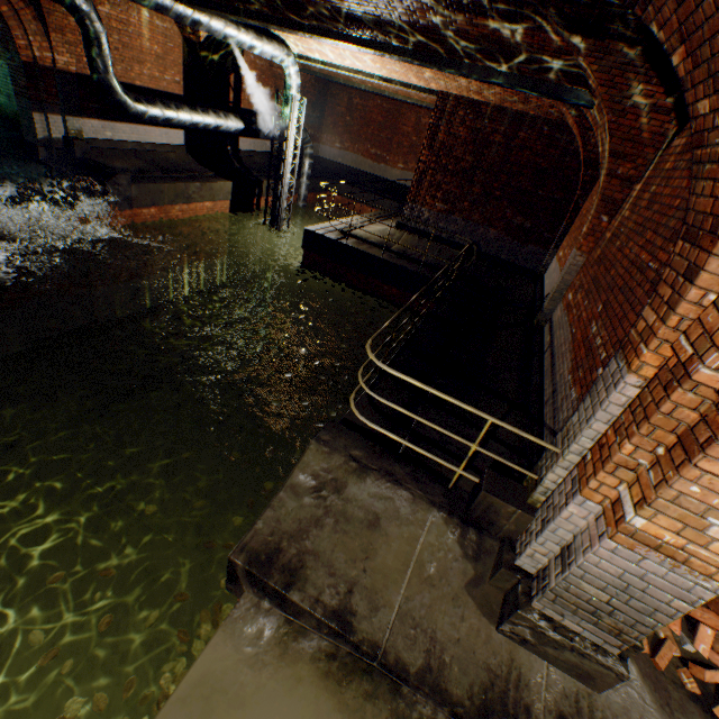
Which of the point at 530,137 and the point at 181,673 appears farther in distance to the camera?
the point at 530,137

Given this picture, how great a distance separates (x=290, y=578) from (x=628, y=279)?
4.64 meters

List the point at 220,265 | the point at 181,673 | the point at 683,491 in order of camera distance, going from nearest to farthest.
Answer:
1. the point at 683,491
2. the point at 181,673
3. the point at 220,265

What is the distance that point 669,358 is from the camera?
2352mm

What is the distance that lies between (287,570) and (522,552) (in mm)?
2061

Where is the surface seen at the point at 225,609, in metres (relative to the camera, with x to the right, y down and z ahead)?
(-1.39, 2.59, 3.73)

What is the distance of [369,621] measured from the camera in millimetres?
2947

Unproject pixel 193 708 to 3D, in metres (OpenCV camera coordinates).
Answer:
(-1.19, 2.50, 2.57)

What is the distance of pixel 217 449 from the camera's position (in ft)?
33.7

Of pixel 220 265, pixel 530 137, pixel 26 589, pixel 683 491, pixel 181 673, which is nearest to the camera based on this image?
pixel 683 491

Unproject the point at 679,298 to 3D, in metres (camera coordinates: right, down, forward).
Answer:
(2.00, -0.38, 2.25)

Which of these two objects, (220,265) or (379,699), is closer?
(379,699)

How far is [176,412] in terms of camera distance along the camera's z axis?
11.0 m

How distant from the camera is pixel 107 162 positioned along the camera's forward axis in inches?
446

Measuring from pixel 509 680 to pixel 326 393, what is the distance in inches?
399

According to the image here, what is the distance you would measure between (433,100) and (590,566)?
55.5 ft

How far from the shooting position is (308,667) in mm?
2803

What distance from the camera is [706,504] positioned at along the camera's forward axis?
2035 mm

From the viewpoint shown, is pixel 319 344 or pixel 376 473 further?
pixel 319 344

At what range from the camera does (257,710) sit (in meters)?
2.57

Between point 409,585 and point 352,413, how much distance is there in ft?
7.07

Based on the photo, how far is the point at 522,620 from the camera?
2.89 metres

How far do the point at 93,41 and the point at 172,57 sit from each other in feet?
16.9
